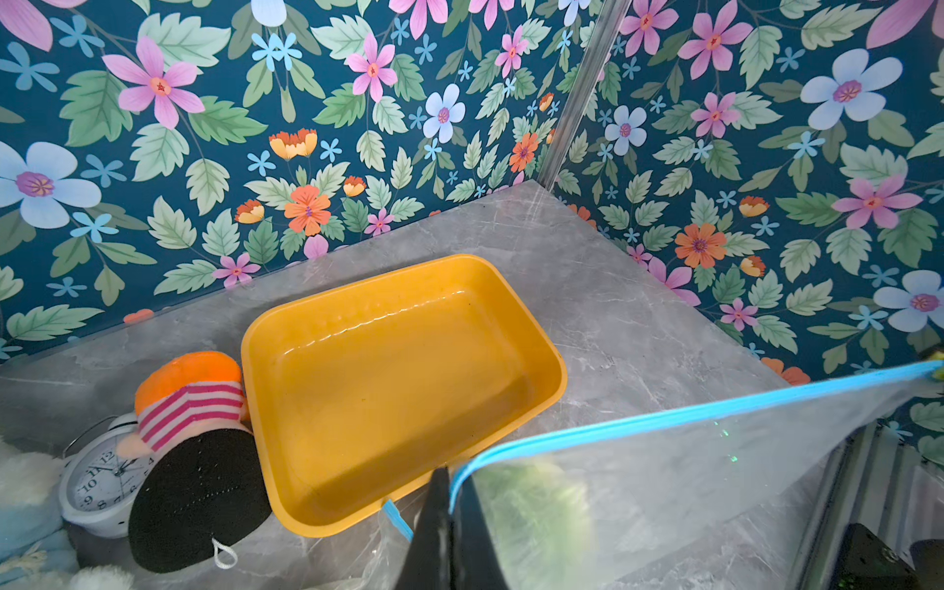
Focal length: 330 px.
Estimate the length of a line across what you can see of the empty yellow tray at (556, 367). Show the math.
True size ≈ 35.3 cm
Edge pixels: (257, 447), (523, 303)
Size in pixels = √((523 - 257)² + (447 - 303)²) = 302 px
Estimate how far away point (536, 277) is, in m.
0.620
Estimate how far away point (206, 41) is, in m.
0.328
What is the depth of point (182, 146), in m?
0.369
